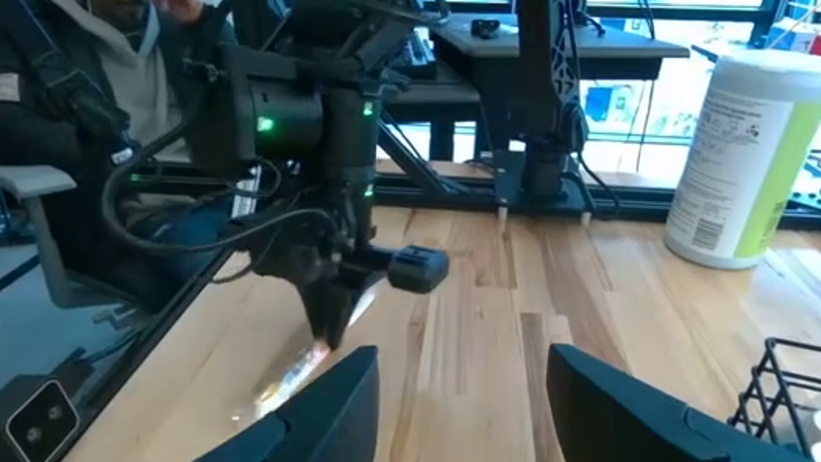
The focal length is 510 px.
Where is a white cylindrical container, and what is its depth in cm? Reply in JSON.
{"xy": [773, 88], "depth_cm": 45.9}
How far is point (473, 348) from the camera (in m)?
0.436
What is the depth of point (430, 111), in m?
0.961
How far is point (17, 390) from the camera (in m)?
0.308
